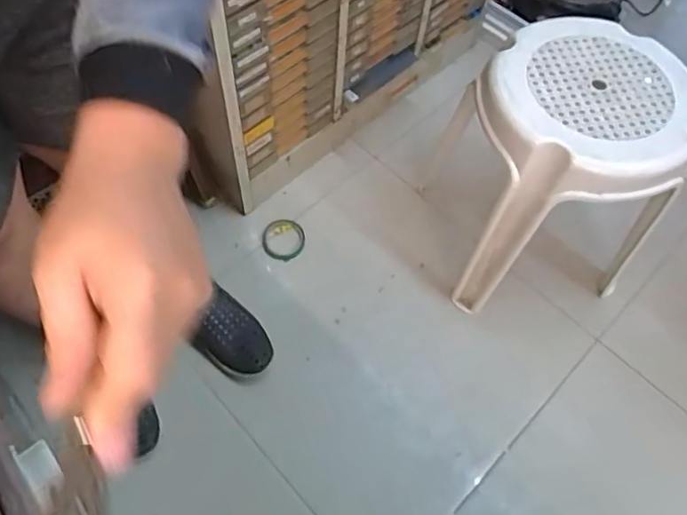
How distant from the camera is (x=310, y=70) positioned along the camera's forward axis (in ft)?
3.379

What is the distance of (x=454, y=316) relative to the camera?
1134 millimetres

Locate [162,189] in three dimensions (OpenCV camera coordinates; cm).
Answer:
(-10.2, -3.9, 31.4)

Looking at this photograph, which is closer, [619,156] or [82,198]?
[82,198]

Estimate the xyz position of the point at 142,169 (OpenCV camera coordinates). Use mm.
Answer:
(-111, -49, 307)

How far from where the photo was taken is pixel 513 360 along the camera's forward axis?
1.127 metres

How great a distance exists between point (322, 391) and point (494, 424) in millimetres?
316

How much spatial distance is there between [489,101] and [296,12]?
1.111 ft

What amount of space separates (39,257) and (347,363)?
2.755 ft

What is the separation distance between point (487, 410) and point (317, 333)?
0.340m

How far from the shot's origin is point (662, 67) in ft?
2.820

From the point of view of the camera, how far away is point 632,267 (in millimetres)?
1185

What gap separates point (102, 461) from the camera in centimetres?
25.8

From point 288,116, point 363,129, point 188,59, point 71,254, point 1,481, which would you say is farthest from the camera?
point 363,129

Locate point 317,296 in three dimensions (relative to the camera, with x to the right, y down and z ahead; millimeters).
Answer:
(-53, 73, 1136)

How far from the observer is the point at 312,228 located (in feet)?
3.950

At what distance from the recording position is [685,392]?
1.101 m

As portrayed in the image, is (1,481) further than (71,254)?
Yes

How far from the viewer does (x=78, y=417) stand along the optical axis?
26.7 cm

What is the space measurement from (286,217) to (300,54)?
35.8 centimetres

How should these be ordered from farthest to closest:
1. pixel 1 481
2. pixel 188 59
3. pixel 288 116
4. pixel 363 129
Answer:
pixel 363 129
pixel 288 116
pixel 1 481
pixel 188 59

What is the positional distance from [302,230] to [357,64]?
35.6 centimetres

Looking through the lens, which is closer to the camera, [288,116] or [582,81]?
[582,81]
